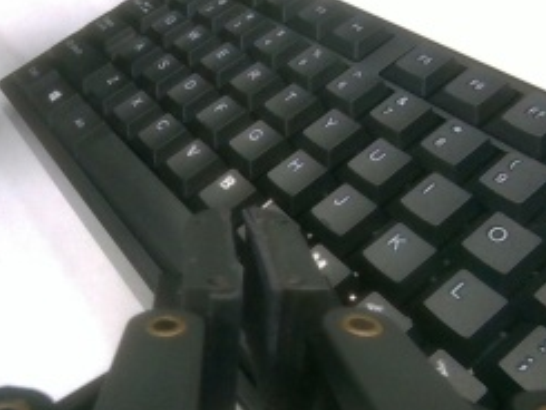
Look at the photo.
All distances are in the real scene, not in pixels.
As the crow flies, the spot at pixel 404,38 to the spot at pixel 266,157 is 7.0 centimeters.
Relative to the camera, the spot at pixel 52,386 sits at a depth of 13.4 centimeters.
When the spot at pixel 491,194 and the spot at pixel 7,194 are compared by camera distance, the farther is the spot at pixel 7,194.
